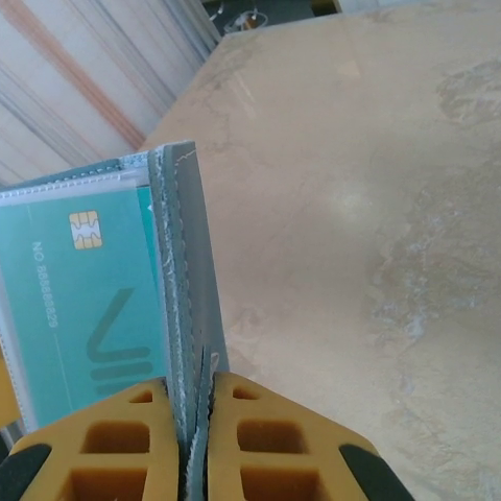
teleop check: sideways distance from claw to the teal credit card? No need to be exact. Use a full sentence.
Measured left/right from the fingertips, the teal credit card sits 3 centimeters left.
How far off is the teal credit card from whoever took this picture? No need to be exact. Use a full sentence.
From where the picture was taken, the teal credit card is about 11 centimeters away.
